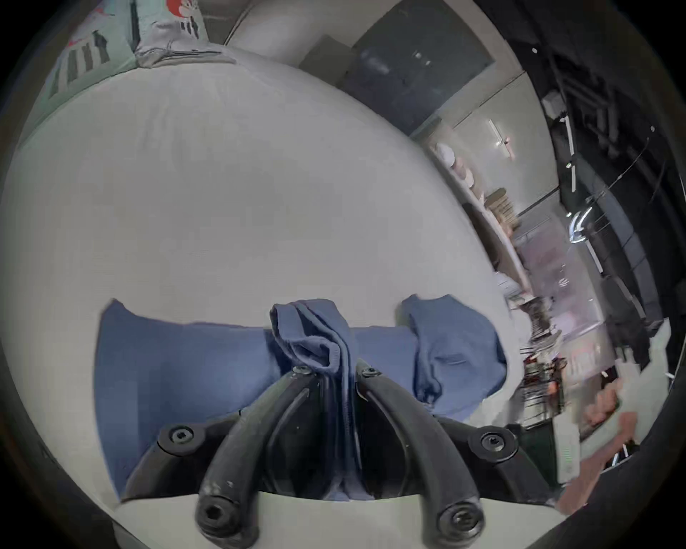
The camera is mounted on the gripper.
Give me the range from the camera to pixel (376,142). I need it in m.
about 0.530m
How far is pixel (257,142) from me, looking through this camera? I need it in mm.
about 216mm
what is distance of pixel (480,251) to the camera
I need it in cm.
about 71.6cm
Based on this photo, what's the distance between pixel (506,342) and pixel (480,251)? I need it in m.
about 0.395m
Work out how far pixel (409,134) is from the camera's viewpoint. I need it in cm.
about 244.6cm
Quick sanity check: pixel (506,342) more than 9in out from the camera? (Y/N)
Y
